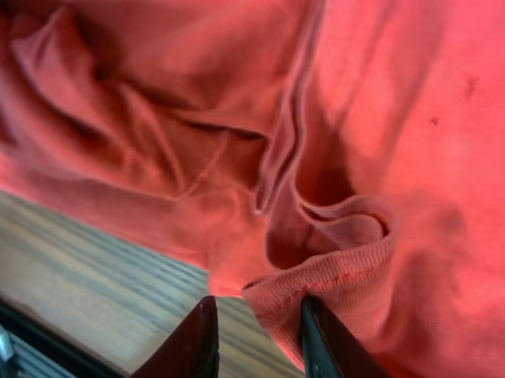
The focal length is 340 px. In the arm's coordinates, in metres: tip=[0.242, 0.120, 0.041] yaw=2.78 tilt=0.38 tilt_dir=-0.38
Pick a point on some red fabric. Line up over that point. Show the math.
Red fabric: pixel (344, 147)
Going straight down, the gripper lands at: (266, 313)
Gap right in the image ≈ 0.012 m
Gap up in the image ≈ 0.039 m
Image right, in the arm's axes = (cos(yaw), sin(yaw)) = (cos(2.78), sin(2.78)) = (-0.935, 0.354)
Image up, in the arm's axes = (-sin(yaw), cos(yaw)) = (-0.354, -0.935)
Move = gap right × image right + gap up × image up = 0.012 × (-0.935, 0.354) + 0.039 × (-0.354, -0.935) = (-0.025, -0.032) m
Goal = tip + move = (0.242, 0.120) + (-0.025, -0.032) = (0.217, 0.088) m
Length of the move = √((-0.025)² + (-0.032)²) = 0.041 m
Lined up before moving (within 0.02 m)? 0.041 ≥ 0.02, so no
